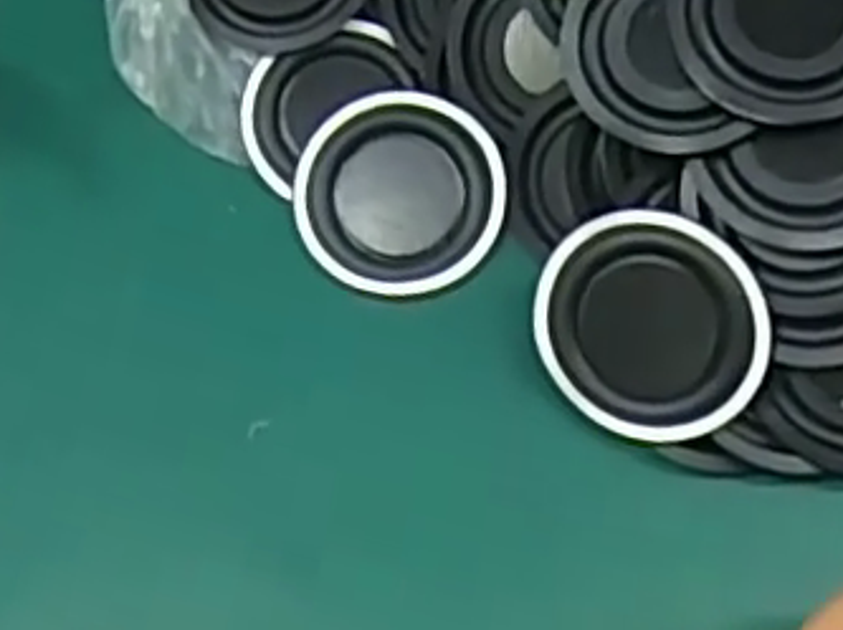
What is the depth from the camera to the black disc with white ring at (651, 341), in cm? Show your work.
Edges: (531, 326), (772, 326)
Actual size across the view ≈ 4.1 cm
Size in pixels = 772 - 531 = 241 px
Focal length ≈ 1470 px
Distance = focal length × actual size / size in pixels = 1470 × 4.1 / 241 = 25.0 cm
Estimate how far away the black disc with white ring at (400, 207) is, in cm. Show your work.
Edges: (290, 195), (509, 195)
Actual size across the view ≈ 4.1 cm
Size in pixels = 509 - 290 = 219 px
Distance = focal length × actual size / size in pixels = 1470 × 4.1 / 219 = 27.5 cm
